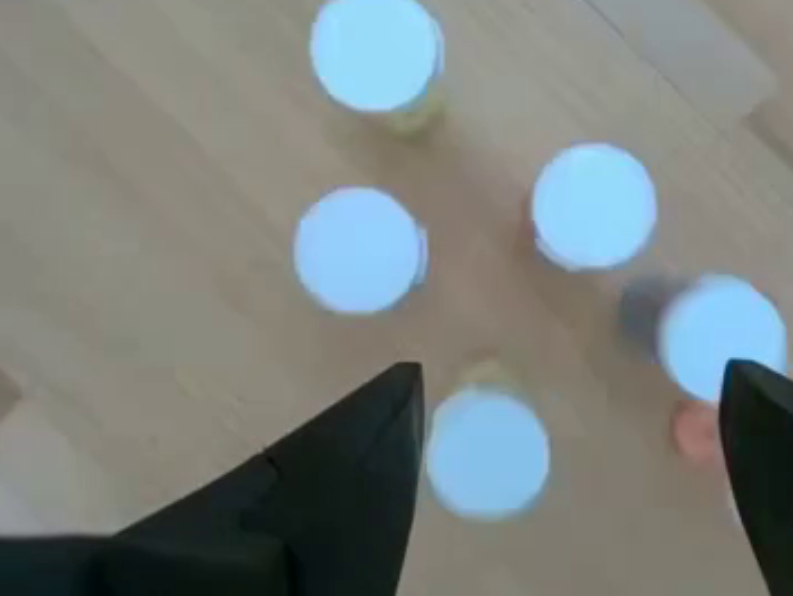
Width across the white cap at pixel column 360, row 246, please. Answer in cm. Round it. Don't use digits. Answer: Three centimetres.
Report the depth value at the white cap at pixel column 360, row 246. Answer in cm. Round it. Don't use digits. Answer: Fifteen centimetres.
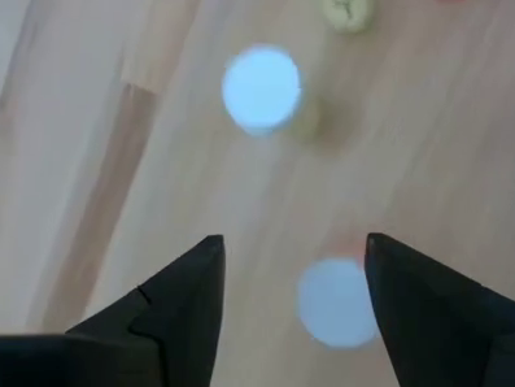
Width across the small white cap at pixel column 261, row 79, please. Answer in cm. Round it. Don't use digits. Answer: Three centimetres.
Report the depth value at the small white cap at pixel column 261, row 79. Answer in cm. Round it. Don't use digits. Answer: Fourteen centimetres.
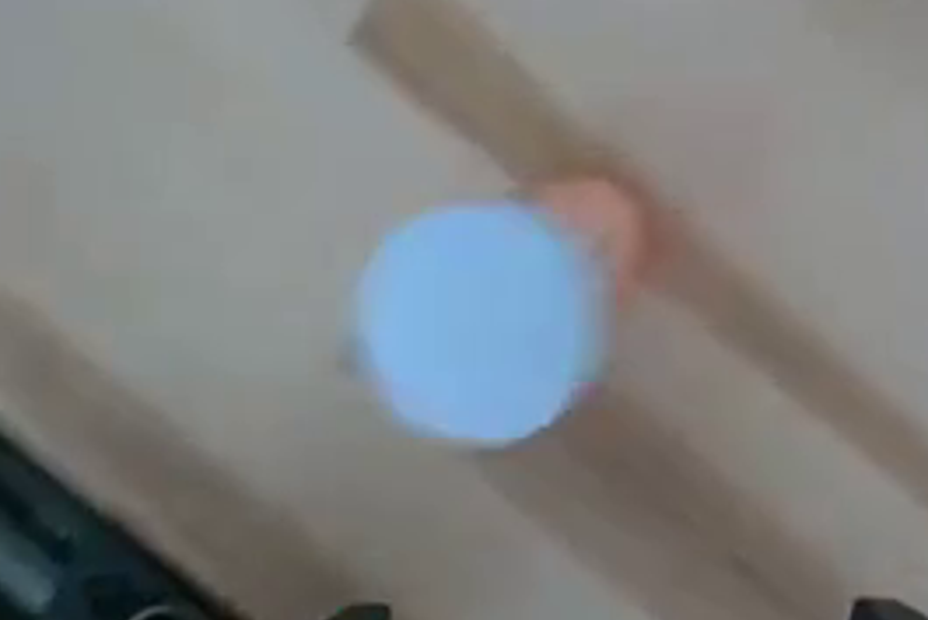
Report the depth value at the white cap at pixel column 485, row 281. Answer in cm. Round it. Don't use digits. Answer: Twelve centimetres.
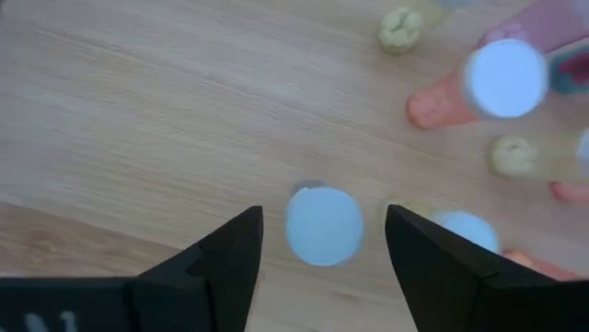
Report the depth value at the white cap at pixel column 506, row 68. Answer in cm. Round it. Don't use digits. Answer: Ten centimetres.
